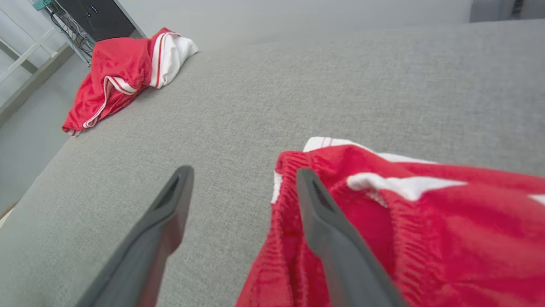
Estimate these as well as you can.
(1) Under 10 cm from the camera, the surface at x=167, y=203?
Solution: yes
(2) Could you tell me how far apart the surface at x=395, y=194 and the surface at x=61, y=3 really are?
Solution: around 203.5 cm
(3) Which is closer to the camera if you compare the surface at x=61, y=3 and the surface at x=209, y=200?
Solution: the surface at x=209, y=200
(4) Could you estimate how far the surface at x=395, y=194 is from the camera?
Solution: around 11.6 cm
